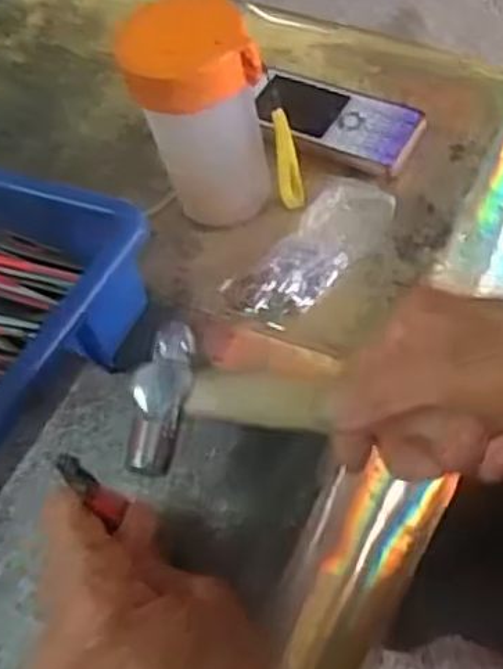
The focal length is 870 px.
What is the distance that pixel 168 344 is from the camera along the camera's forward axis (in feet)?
1.205

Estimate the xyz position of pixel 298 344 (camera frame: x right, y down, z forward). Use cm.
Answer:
(2.6, 0.5, 48.8)

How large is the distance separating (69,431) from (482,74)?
0.366 metres

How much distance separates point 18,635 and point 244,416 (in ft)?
0.415

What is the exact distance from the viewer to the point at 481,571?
45.1 cm

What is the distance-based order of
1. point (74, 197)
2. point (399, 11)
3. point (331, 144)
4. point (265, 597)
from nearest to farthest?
1. point (265, 597)
2. point (74, 197)
3. point (331, 144)
4. point (399, 11)

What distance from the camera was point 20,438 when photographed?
0.414 metres

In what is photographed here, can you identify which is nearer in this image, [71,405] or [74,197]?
[71,405]

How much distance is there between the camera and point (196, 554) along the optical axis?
368mm

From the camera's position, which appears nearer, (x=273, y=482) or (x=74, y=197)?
(x=273, y=482)

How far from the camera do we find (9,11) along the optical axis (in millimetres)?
700

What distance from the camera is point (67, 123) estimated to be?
613 mm

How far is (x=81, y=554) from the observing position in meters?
0.277

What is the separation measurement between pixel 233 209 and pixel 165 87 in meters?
0.110

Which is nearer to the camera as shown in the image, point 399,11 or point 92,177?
point 92,177

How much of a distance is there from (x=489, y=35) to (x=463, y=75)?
901 mm

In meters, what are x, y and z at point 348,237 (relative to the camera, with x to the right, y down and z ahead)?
(0.057, -0.057, 0.508)

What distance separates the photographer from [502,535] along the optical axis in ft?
1.457

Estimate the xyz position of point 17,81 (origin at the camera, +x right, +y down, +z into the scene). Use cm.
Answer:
(-17.7, -19.2, 65.7)

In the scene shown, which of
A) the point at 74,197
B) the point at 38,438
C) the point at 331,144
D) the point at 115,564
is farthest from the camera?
the point at 331,144

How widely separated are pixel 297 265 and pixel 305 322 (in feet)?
0.119

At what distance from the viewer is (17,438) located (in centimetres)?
41.4
